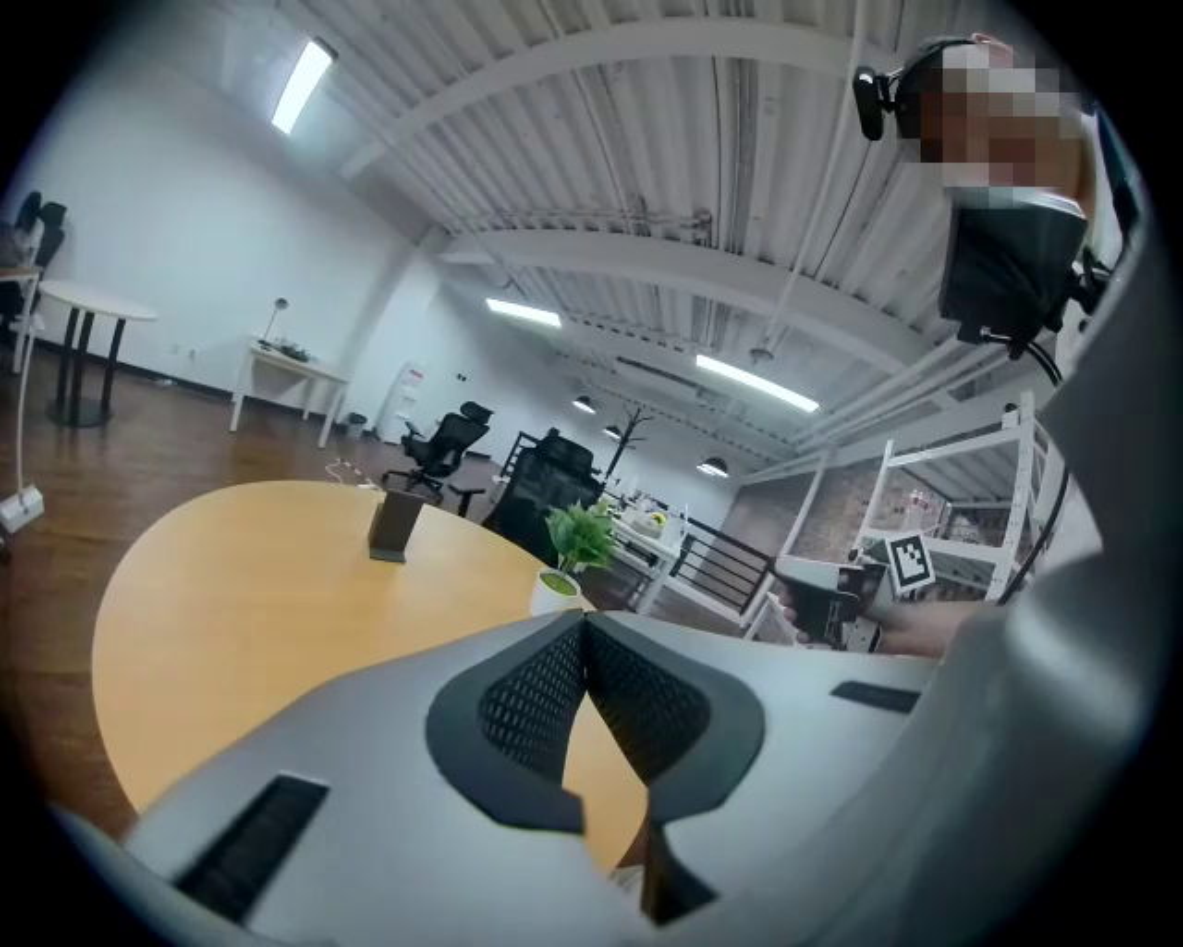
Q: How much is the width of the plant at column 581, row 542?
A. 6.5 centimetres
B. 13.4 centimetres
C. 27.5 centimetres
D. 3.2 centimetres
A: B
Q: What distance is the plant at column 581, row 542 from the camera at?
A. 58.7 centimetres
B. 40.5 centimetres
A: A
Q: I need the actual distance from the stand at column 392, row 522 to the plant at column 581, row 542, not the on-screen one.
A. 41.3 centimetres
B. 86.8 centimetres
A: A
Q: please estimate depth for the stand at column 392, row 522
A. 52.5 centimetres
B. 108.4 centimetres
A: A
